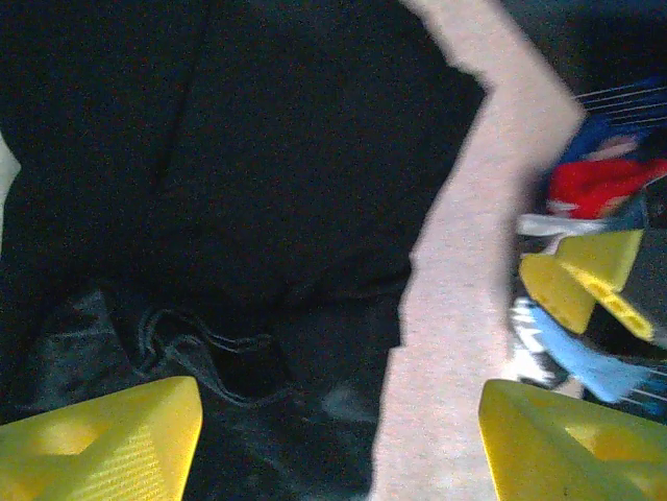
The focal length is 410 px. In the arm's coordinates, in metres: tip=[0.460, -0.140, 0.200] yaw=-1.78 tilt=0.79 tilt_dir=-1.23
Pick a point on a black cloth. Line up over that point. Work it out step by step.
Black cloth: at (237, 162)
Going straight down, the gripper lands at: (164, 304)
Gap right in the picture ≈ 0.061 m
Gap up in the picture ≈ 0.074 m
Picture right, in the arm's axes = (cos(yaw), sin(yaw)) = (cos(-1.78), sin(-1.78)) = (-0.208, -0.978)
Picture up, in the arm's axes = (-sin(yaw), cos(yaw)) = (0.978, -0.208)
Move = gap right × picture right + gap up × picture up = 0.061 × (-0.208, -0.978) + 0.074 × (0.978, -0.208) = (0.060, -0.075) m
Goal = tip + move = (0.460, -0.140) + (0.060, -0.075) = (0.520, -0.215) m
Distance to move = √(0.060² + (-0.075)²) = 0.096 m
Lined up to begin with (within 0.02 m)? 0.096 ≥ 0.02, so no
